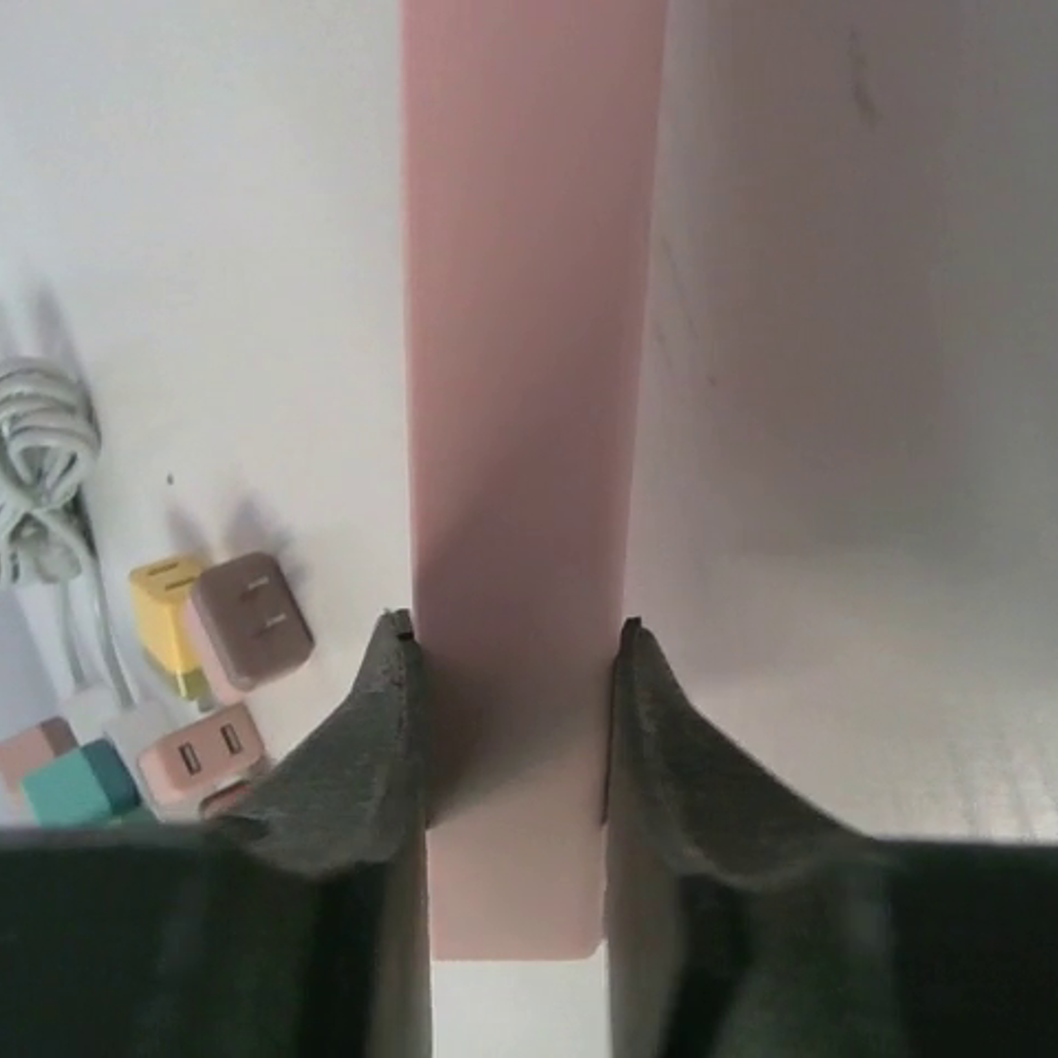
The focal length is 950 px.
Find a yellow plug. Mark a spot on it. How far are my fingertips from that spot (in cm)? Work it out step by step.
Where the fingertips would meet: pixel (533, 637), depth ≈ 14.9 cm
Yellow plug: pixel (162, 578), depth ≈ 36.6 cm
Forward = object depth − fingertip depth = 36.6 − 14.9 = 21.7 cm
Right of the fingertips ≈ -14.6 cm
Down from the fingertips ≈ 0.2 cm
Total distance = √(forward² + right² + down²) = √(21.7² + (-14.6)² + 0.2²) = 26.2 cm
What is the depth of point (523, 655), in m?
0.121
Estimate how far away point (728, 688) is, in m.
0.167
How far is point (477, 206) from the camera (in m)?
0.100
